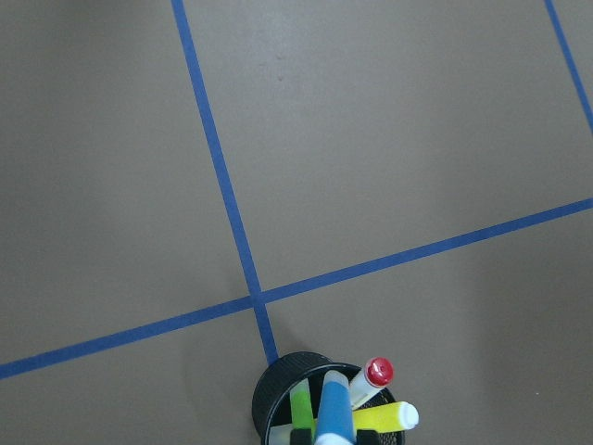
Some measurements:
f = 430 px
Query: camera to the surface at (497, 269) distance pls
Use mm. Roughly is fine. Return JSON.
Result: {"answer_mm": 418}
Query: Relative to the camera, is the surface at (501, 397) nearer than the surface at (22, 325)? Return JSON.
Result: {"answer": false}
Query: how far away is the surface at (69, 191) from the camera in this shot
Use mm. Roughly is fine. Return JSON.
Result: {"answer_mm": 357}
